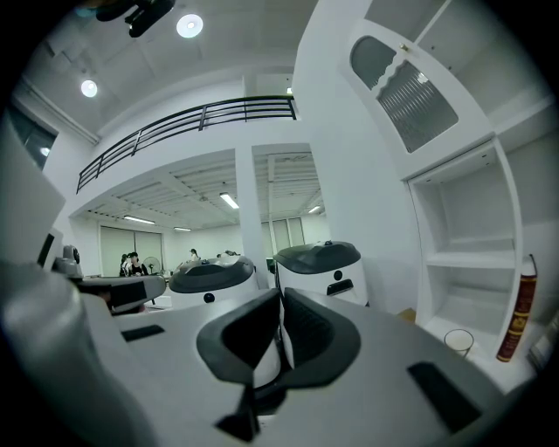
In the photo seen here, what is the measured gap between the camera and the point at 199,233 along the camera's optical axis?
556.0cm

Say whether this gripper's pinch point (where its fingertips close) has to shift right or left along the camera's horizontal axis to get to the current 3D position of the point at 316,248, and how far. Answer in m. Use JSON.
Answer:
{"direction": "right", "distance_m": 0.203}

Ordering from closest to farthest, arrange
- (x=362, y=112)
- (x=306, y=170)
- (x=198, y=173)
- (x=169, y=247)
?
(x=362, y=112) → (x=198, y=173) → (x=306, y=170) → (x=169, y=247)

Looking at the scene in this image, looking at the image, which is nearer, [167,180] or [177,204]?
[167,180]

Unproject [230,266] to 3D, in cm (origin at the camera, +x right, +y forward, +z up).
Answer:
(-28.0, 67.0, -23.6)

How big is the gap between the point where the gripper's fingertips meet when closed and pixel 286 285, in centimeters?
69.8

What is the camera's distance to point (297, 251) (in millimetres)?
780

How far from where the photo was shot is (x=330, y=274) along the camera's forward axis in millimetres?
640

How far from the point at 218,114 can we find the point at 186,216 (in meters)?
3.979

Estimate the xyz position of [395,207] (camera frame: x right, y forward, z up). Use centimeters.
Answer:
(63.1, 59.9, 8.9)

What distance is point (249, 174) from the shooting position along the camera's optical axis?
1.519m

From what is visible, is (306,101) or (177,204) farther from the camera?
(177,204)

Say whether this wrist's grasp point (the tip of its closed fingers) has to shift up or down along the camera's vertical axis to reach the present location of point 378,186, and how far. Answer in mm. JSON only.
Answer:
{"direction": "up", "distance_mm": 283}

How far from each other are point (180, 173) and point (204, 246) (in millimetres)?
4202

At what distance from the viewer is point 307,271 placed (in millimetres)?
647

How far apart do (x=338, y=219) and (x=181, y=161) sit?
2.181 meters

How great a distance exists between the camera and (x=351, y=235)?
1076 mm

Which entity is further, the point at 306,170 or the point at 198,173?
the point at 306,170

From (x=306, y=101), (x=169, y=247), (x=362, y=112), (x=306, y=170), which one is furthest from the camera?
(x=169, y=247)

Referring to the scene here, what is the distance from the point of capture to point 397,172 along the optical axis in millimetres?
324

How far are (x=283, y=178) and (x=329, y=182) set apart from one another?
76.78 inches

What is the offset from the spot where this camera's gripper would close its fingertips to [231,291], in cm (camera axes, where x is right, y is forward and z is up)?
(-25.0, 49.6, -29.2)

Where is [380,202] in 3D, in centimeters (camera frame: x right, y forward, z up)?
(61.5, 70.8, 12.7)

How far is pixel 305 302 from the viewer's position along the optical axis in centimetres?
8.2

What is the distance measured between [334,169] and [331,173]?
0.247ft

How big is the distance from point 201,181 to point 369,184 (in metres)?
3.094

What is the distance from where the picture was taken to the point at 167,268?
16.732ft
